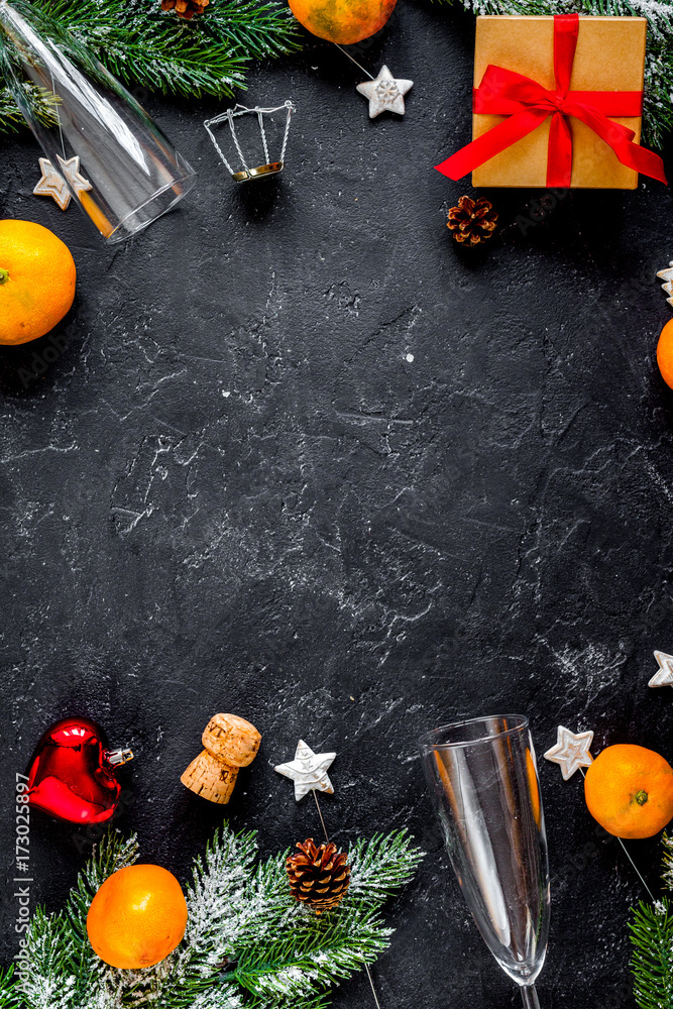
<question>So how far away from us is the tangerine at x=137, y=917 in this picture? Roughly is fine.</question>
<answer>I'd say 22in.</answer>
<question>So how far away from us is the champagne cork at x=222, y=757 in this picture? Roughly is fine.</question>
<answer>I'd say 23in.</answer>
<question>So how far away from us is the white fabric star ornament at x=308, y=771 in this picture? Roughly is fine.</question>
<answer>I'd say 24in.</answer>
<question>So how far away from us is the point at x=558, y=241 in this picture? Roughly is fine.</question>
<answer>I'd say 24in.</answer>
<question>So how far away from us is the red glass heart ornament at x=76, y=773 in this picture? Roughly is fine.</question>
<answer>I'd say 22in.</answer>
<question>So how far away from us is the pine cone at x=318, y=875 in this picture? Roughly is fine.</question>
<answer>I'd say 23in.</answer>
